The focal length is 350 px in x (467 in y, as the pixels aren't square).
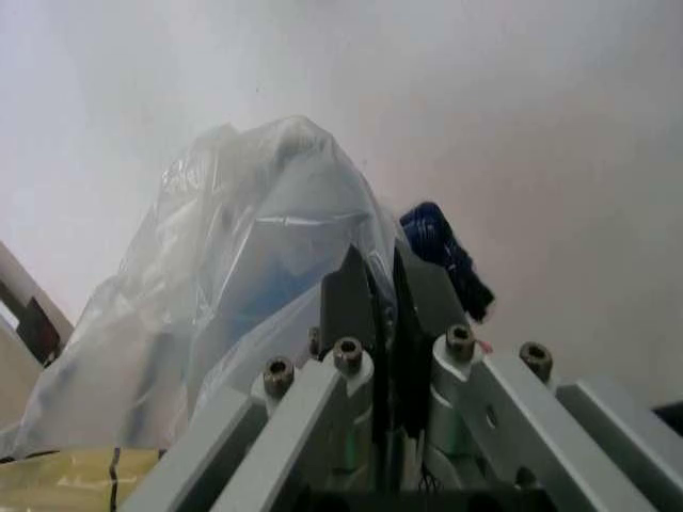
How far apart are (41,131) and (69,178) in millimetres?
64

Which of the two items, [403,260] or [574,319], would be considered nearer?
[403,260]

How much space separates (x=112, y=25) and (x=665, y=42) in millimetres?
580

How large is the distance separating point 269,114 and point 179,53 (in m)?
0.126

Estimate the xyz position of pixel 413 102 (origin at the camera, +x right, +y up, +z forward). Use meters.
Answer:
(0.079, 0.121, 0.360)

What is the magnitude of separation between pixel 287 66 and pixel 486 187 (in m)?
0.239

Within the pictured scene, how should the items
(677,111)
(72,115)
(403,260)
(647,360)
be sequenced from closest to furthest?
(403,260)
(677,111)
(647,360)
(72,115)

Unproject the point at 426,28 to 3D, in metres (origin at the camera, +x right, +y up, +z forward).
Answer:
(0.085, 0.164, 0.330)

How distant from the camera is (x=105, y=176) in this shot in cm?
54.4

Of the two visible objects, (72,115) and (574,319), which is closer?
(574,319)

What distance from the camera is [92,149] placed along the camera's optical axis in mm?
530

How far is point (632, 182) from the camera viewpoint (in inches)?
12.78

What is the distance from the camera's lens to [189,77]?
431 millimetres

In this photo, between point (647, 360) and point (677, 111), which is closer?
point (677, 111)

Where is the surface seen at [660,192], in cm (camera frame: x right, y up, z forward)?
(30.2, 4.6, 32.1)

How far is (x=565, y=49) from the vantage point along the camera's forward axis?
30.2 centimetres

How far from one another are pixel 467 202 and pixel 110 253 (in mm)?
598

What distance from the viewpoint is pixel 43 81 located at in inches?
19.92

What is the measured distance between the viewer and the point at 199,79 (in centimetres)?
42.8

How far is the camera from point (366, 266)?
0.125m

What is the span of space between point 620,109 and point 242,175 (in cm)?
33.7

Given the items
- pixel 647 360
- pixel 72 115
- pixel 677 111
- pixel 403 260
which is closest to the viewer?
pixel 403 260

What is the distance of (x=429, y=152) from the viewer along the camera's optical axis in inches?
14.73
